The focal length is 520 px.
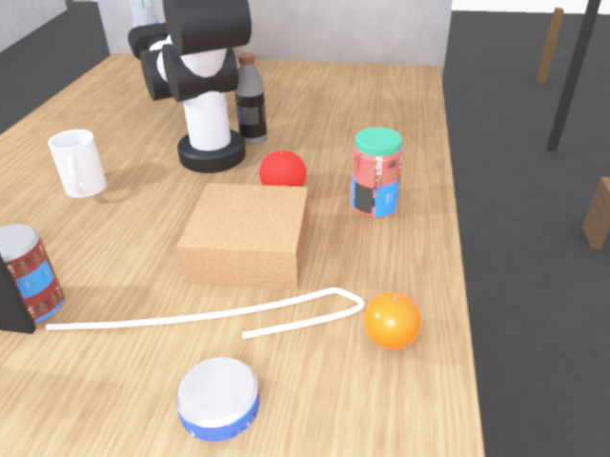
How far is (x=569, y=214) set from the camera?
2.134 meters

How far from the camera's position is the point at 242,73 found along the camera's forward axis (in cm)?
96.2

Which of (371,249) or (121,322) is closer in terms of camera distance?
(121,322)

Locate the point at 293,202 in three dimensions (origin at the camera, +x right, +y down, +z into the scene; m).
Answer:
(-0.017, -0.038, 0.750)

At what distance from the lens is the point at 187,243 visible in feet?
2.230

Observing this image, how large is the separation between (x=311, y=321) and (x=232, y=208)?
0.204 meters

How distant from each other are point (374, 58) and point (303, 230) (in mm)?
816

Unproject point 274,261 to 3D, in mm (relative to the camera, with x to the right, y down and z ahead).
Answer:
(-40, 42, 674)

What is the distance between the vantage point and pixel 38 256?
2.063 ft

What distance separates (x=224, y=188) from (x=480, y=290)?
4.174 ft

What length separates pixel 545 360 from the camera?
154.5 cm

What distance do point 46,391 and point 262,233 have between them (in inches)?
12.16

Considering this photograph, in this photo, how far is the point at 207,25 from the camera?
733 millimetres

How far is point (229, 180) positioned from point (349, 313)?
386 mm

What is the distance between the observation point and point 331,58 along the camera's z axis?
4.626 ft

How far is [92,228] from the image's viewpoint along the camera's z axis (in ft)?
2.702

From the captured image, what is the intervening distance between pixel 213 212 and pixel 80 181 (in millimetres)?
293

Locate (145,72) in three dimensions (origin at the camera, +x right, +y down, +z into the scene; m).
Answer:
(-0.317, -0.309, 1.038)

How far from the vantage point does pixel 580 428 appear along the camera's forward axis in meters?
1.364
